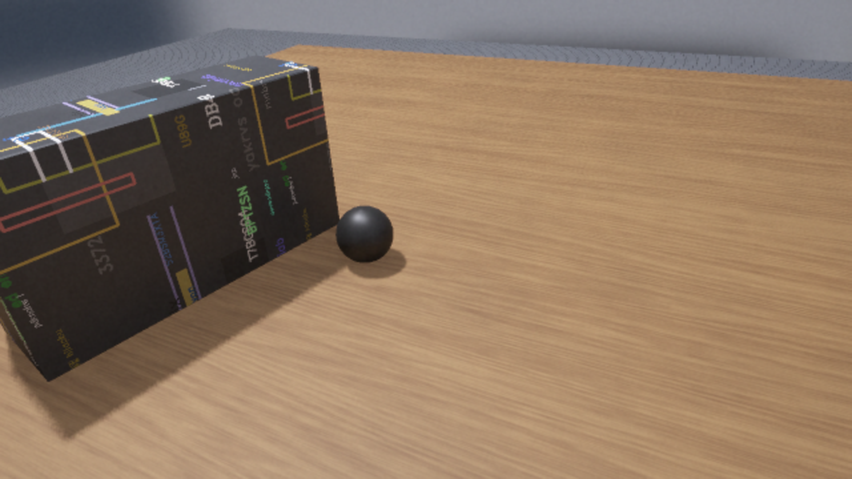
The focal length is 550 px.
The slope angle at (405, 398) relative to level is 0 degrees.
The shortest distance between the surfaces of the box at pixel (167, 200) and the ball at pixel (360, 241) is 3 cm.
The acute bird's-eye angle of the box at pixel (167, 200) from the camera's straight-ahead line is 41 degrees.
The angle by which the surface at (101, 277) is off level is 90 degrees.
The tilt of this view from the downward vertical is 59 degrees.
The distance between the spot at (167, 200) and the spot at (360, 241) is 12 cm.
